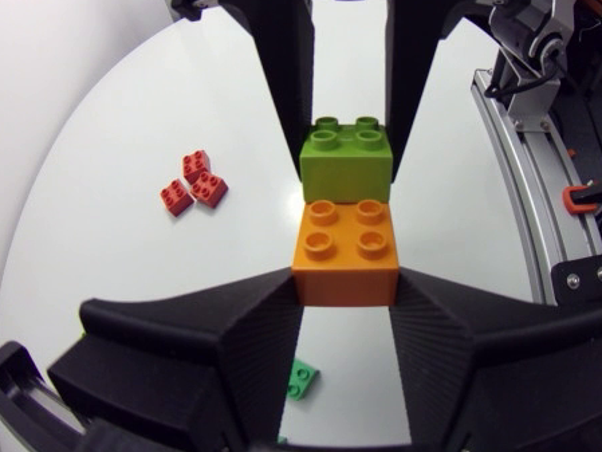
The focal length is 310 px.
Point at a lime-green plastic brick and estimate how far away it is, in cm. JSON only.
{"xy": [347, 158], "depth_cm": 10.1}
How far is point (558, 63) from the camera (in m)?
0.224
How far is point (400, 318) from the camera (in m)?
0.079
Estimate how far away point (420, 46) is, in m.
0.095
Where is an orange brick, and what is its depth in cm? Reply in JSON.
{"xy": [345, 260], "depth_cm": 9.0}
